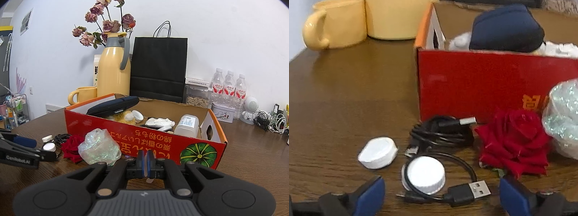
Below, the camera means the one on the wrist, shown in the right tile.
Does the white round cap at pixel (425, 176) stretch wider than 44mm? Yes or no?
no

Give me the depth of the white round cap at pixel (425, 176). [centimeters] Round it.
around 17cm

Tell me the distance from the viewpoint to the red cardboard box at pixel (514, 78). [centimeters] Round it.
around 20cm

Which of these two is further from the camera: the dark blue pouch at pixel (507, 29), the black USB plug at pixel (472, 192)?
the dark blue pouch

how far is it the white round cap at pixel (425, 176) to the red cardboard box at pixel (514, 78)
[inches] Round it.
around 4in

